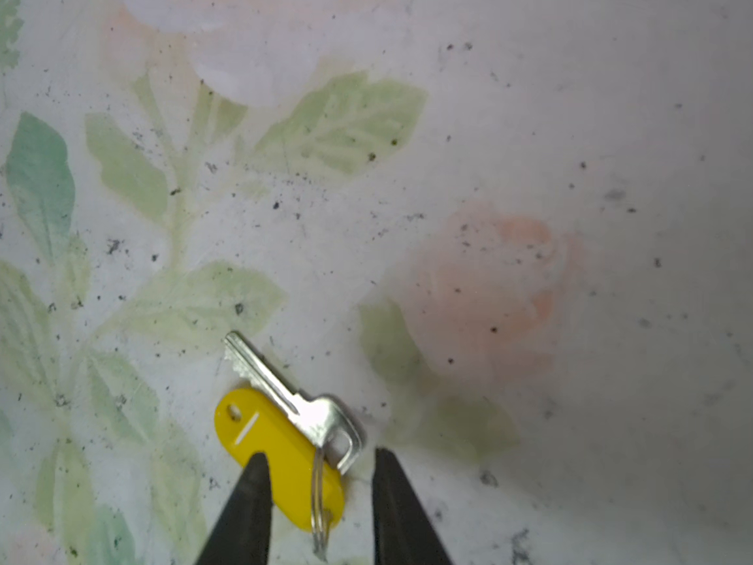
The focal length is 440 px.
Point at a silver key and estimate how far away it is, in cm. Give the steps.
Pixel: (317, 416)
Edge pixels: (231, 331), (358, 455)
Size in pixels = sqrt((358 - 231)^2 + (455 - 331)^2) = 177 px
Physical size ≈ 5.3 cm
Depth = focal length * physical size / size in pixels = 440 * 5.3 / 177 = 13.2 cm
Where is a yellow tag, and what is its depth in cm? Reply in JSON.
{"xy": [252, 424], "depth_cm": 13.8}
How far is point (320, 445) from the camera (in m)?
0.134
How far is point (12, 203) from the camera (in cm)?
16.9
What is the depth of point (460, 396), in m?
0.125
